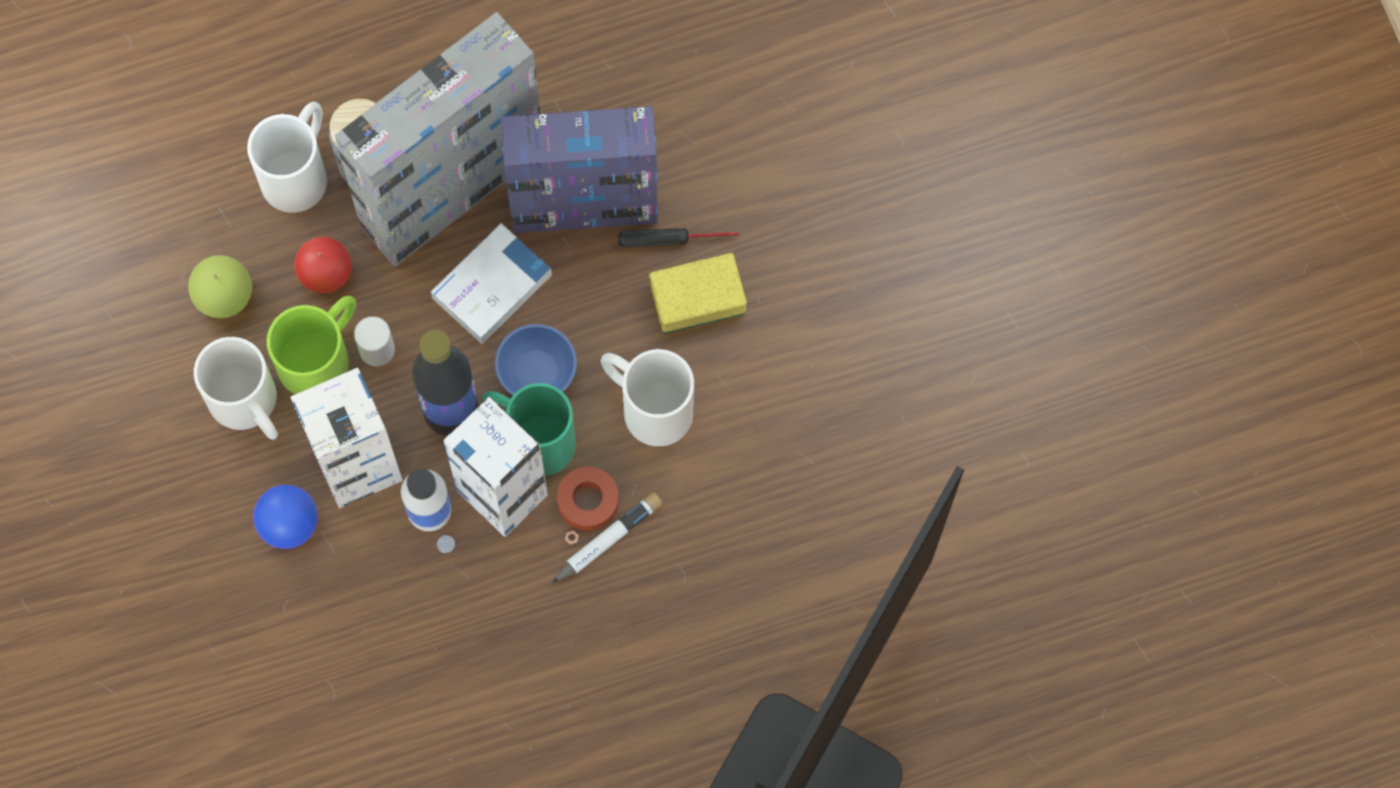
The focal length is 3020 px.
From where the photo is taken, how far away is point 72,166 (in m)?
3.311

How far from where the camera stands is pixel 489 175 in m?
3.258

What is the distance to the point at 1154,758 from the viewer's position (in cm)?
313.3

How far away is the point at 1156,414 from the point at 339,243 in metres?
0.897

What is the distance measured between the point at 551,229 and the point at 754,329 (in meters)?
0.248

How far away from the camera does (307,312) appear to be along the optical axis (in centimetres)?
319.3

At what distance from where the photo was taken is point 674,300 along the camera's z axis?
323.3 centimetres

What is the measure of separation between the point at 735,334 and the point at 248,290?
525 millimetres

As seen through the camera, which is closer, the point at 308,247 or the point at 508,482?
the point at 508,482

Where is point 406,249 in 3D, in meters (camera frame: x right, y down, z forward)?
(-0.317, -0.156, 3.261)

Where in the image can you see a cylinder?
(374,341)

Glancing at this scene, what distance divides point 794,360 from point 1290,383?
53.5cm

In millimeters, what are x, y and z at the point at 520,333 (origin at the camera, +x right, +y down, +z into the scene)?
(-192, -65, 3235)

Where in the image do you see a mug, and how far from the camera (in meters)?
(309, 345), 3.250 meters

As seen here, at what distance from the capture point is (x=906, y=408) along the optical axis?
10.629 feet

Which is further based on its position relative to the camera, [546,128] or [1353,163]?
[1353,163]

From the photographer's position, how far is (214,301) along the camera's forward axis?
3211 millimetres

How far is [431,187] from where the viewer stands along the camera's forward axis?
10.375ft
